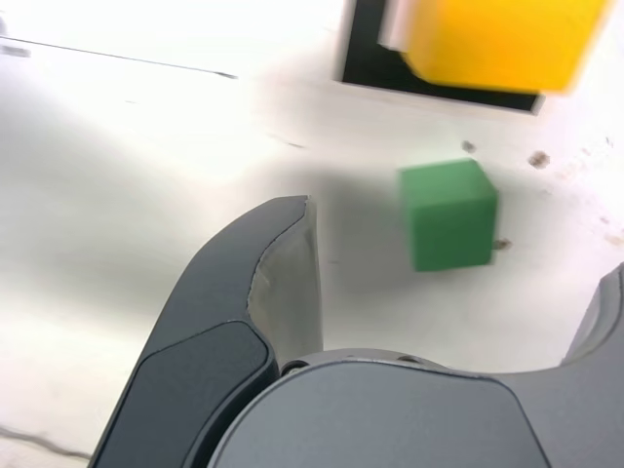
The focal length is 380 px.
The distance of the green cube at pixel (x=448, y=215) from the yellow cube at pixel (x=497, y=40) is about 4 in.
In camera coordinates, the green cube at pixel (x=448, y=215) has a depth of 7 in.
